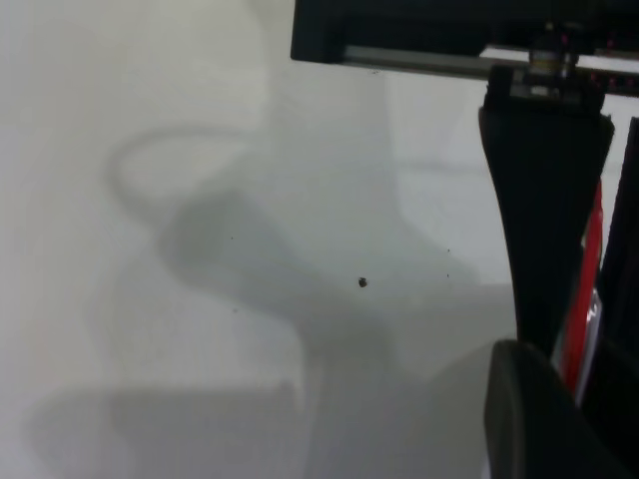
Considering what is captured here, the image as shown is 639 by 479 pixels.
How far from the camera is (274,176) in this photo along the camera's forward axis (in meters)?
0.286

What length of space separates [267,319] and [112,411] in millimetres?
71

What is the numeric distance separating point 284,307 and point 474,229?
0.106 meters

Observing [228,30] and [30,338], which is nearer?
[30,338]

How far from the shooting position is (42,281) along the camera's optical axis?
0.809 feet

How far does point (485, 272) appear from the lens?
302mm

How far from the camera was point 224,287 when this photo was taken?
0.870ft

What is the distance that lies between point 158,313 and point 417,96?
17.0cm

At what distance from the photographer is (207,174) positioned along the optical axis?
278mm

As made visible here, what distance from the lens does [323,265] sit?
0.280m

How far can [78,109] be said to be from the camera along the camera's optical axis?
0.271 meters

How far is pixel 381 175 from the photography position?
0.987 feet

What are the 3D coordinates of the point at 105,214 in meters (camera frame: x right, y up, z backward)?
(-0.094, 0.014, -0.261)

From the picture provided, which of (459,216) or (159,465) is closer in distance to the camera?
(159,465)

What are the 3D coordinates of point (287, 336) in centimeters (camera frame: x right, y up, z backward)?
(-1.7, -3.9, -26.6)

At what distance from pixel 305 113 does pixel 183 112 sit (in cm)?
5.8

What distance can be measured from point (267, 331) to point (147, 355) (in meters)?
0.050

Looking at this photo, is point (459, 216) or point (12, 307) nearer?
point (12, 307)

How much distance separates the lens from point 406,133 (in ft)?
1.020

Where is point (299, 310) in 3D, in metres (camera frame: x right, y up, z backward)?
(-0.012, -0.029, -0.271)

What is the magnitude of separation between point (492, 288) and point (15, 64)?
24.1 centimetres
